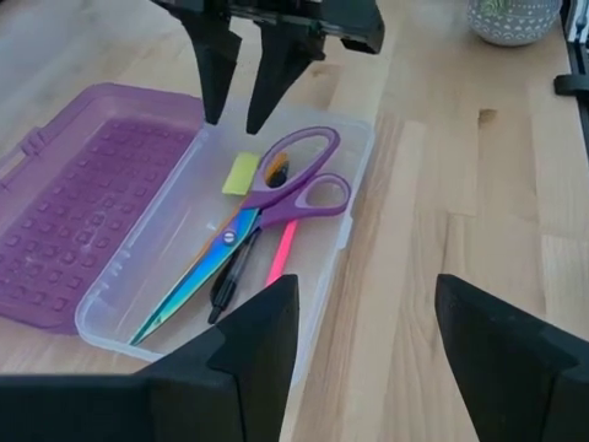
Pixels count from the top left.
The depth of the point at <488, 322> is 7.3 centimetres.
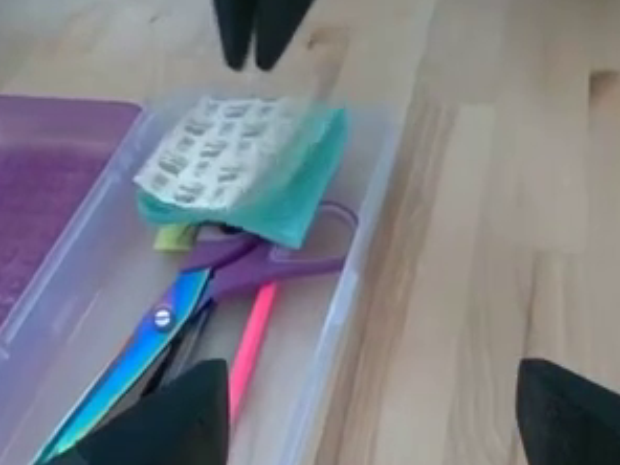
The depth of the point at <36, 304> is 28.7 centimetres.
